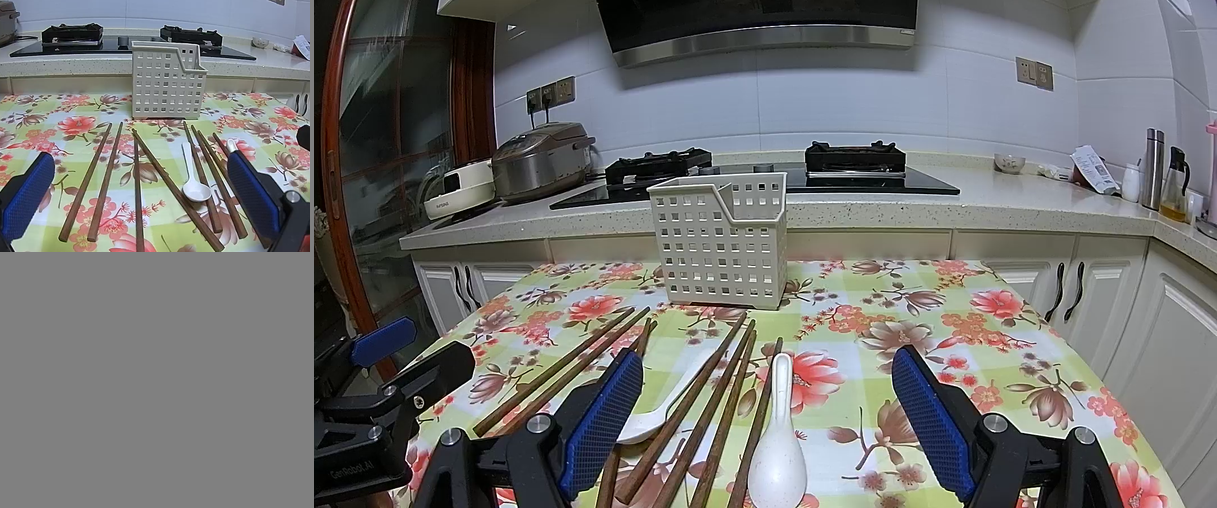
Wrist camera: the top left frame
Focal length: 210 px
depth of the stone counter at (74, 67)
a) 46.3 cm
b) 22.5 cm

a

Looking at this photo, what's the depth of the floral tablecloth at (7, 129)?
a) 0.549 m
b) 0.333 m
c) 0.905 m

b

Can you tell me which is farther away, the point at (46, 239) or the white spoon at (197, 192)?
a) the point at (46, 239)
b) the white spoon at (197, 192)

b

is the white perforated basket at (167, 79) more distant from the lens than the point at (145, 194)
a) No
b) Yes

b

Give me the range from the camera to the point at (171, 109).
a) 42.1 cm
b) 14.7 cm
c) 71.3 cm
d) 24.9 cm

a

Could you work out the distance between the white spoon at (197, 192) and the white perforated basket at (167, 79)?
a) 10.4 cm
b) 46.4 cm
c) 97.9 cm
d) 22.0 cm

d

